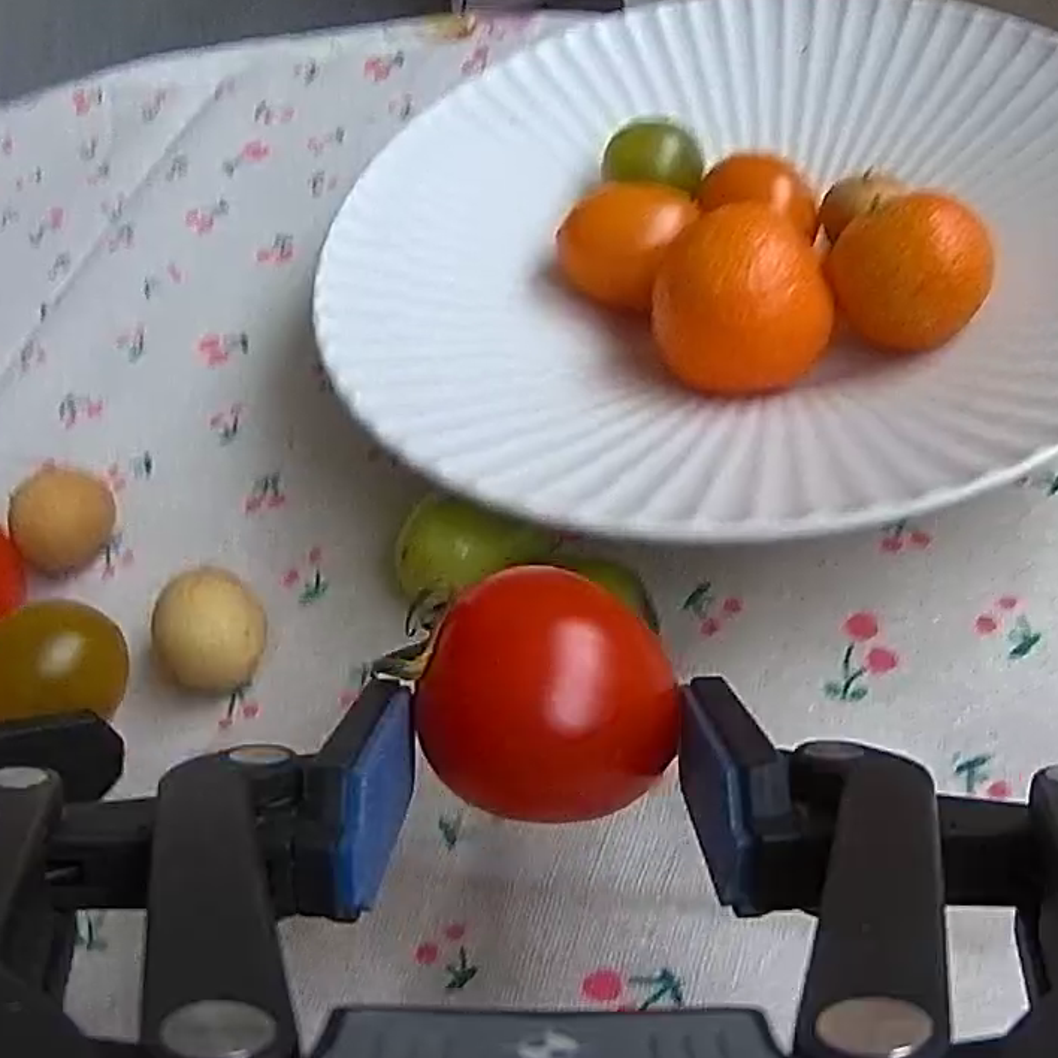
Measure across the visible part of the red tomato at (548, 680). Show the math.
Actual size ≈ 3.3 cm
Endpoints: (548, 565), (548, 824)
Apparent size = 824 - 565 = 259 px
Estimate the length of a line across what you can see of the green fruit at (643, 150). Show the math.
Actual size ≈ 2.6 cm
Endpoints: (607, 145), (704, 160)
Apparent size = √((704 - 607)² + (160 - 145)²) = 98 px
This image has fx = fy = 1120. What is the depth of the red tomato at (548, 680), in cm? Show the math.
Distance = focal length · actual size / apparent size = 1120 · 3.3 / 259 = 14.3 cm
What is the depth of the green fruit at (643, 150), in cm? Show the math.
Distance = focal length · actual size / apparent size = 1120 · 2.6 / 98 = 29.7 cm
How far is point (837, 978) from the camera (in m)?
0.063
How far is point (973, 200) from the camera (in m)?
0.265
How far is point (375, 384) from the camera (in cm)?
23.2
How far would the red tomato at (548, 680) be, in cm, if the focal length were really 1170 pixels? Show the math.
Distance = focal length · actual size / apparent size = 1170 · 3.3 / 259 = 14.9 cm
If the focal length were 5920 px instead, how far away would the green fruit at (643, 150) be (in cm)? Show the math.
Distance = focal length · actual size / apparent size = 5920 · 2.6 / 98 = 157.1 cm
